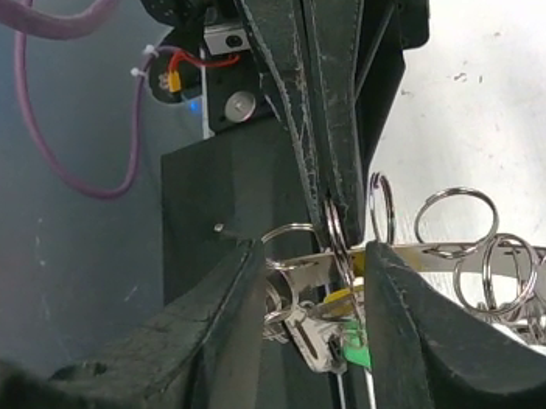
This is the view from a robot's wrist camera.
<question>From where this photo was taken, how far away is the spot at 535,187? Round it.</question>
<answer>15 in</answer>
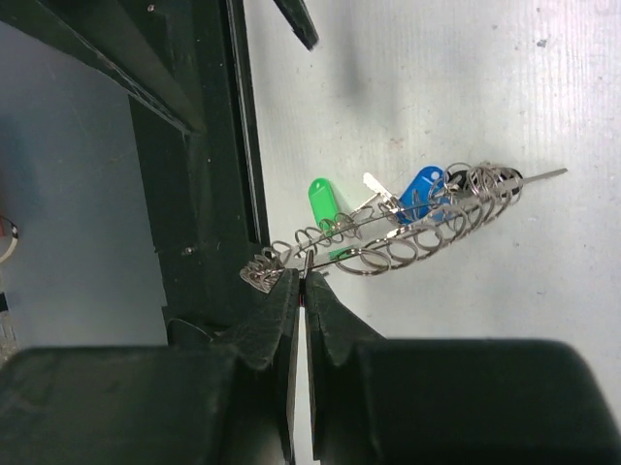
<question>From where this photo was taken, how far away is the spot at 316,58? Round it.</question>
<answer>12 in</answer>
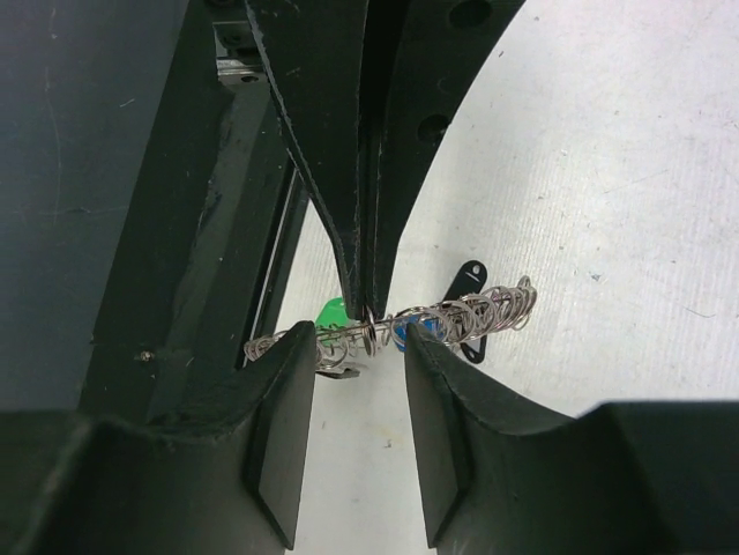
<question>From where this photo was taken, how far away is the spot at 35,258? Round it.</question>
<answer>16 in</answer>
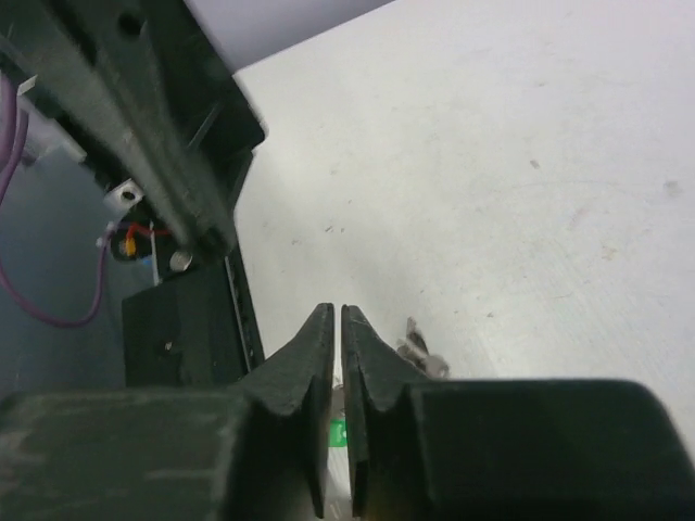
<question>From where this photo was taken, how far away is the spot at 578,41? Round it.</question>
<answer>21 in</answer>
